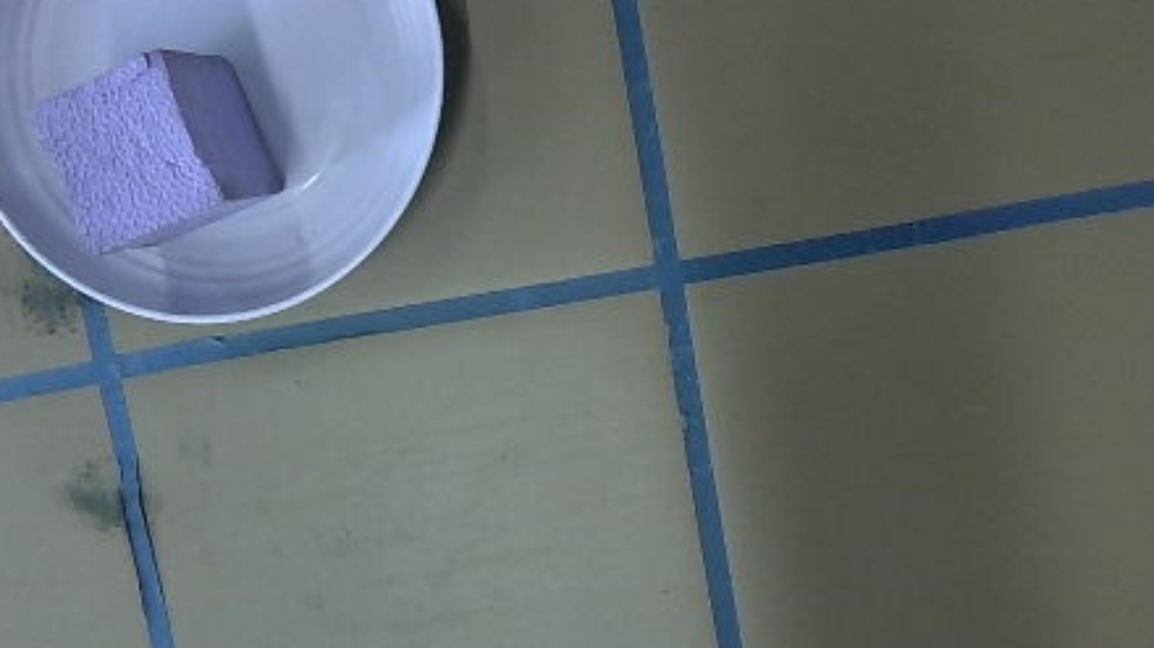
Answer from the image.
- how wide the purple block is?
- 76 mm
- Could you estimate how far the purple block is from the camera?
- 427 mm
